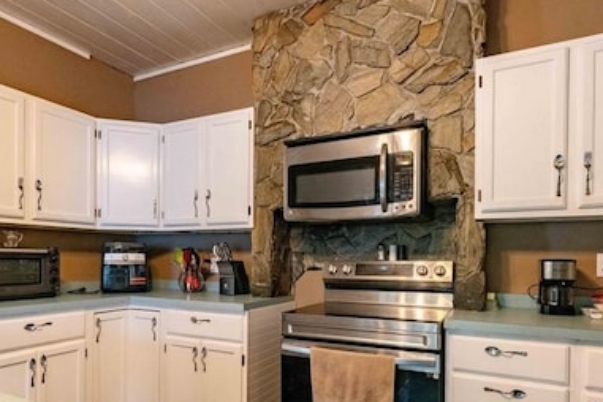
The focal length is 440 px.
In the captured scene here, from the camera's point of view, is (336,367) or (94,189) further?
(94,189)

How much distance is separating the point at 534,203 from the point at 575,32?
968mm

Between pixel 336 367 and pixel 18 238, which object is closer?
pixel 336 367

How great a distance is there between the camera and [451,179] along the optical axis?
2.34 m

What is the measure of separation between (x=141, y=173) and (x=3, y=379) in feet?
5.35

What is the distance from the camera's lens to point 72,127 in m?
3.07

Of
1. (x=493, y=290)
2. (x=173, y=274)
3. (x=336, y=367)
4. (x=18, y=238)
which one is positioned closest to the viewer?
(x=336, y=367)

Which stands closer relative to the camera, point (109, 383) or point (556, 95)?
point (556, 95)

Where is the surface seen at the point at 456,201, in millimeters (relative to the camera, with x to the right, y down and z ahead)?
(827, 16, 2408)

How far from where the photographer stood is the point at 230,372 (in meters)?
2.47

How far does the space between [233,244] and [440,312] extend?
163 centimetres

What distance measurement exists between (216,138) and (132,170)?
28.4 inches

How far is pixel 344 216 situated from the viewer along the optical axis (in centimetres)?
254

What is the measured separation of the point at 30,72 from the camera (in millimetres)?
3113

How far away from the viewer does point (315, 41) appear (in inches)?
113

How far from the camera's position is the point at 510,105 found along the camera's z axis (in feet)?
7.38

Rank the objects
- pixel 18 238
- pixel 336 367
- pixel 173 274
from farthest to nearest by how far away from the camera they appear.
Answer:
pixel 173 274 > pixel 18 238 > pixel 336 367

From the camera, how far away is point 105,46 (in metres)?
3.45

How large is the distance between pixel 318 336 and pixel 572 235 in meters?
1.40

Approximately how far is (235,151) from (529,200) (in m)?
1.79

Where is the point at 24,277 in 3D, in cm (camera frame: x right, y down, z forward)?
(-167, 47, 257)

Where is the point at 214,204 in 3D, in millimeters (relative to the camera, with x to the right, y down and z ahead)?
(-605, 40, 3050)

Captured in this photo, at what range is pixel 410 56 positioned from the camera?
100 inches
